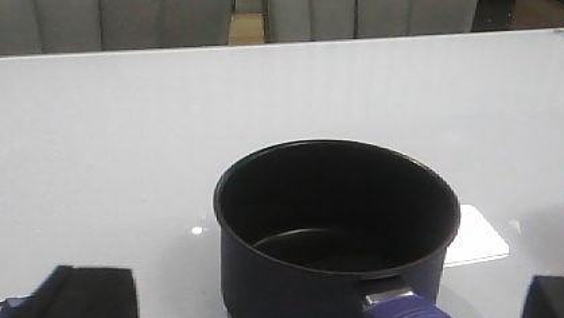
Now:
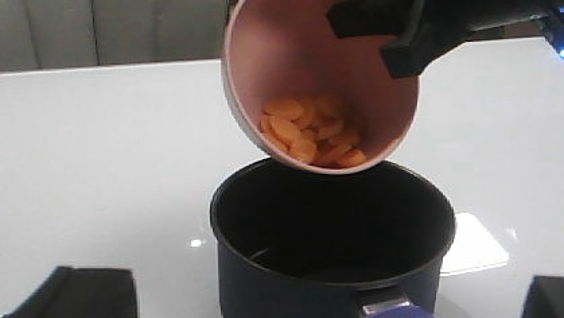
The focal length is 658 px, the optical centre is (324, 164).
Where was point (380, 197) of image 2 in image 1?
[384, 187]
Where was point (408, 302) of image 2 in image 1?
[411, 292]
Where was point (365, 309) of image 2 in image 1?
[368, 298]
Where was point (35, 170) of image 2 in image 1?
[39, 154]
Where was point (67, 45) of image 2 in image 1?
[73, 29]
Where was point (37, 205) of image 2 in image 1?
[40, 189]
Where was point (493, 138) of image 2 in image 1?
[499, 129]
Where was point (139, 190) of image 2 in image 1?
[142, 176]
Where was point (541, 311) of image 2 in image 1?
on the gripper
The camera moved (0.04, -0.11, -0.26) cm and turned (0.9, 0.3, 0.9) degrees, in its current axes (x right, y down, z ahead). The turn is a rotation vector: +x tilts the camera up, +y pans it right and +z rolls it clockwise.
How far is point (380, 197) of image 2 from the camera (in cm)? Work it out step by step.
In image 1: (384, 187)
Lens distortion: small
Corrected for the turn = (384, 187) rotated by (-0.9, -0.3, -0.9) degrees = (381, 196)
Parallax in x = 381 - 380 = 1 px, too small to triangulate
Estimated depth ≈ 52.2 cm
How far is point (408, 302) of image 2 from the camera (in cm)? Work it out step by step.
In image 1: (411, 292)
Lens distortion: small
Corrected for the turn = (411, 292) rotated by (-0.9, -0.3, -0.9) degrees = (410, 301)
Parallax in x = 410 - 408 = 2 px, too small to triangulate
Estimated depth ≈ 39.3 cm
